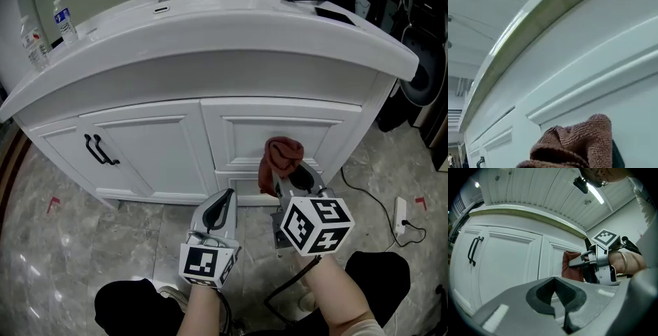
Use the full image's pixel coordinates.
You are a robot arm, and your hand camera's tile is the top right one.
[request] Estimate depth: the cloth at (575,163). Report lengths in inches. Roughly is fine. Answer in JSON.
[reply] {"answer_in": 3}
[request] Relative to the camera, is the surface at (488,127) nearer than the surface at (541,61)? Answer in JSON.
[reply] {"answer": false}
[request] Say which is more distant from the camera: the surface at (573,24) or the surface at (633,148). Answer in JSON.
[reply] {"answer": "surface at (573,24)"}
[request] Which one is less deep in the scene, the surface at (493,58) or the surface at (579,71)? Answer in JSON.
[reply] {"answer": "surface at (579,71)"}
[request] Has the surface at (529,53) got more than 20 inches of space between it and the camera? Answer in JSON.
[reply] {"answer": false}
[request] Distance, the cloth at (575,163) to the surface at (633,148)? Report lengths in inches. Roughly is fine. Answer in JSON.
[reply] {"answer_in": 2}
